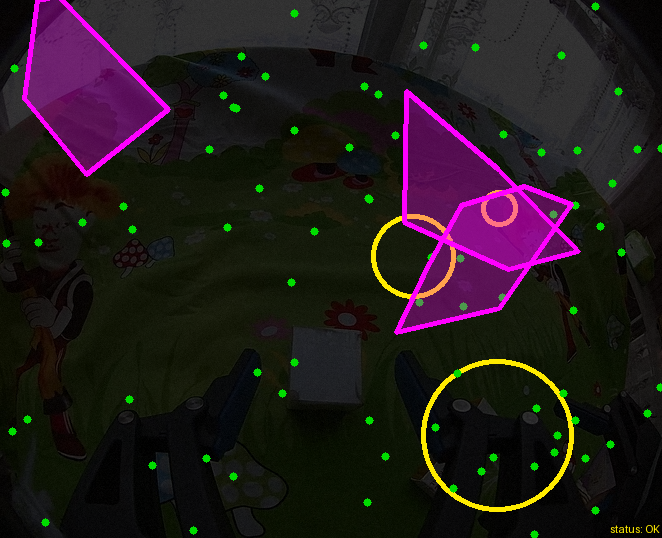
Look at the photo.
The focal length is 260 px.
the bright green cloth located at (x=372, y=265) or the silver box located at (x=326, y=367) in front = silver box
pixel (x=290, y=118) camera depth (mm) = 255
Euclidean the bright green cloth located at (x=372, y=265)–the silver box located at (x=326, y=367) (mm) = 114
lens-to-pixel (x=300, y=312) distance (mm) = 184
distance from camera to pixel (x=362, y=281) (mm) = 207
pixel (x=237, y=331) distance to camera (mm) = 167
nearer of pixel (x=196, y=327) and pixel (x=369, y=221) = pixel (x=196, y=327)
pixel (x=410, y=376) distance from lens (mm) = 95
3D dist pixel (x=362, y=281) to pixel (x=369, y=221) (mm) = 75
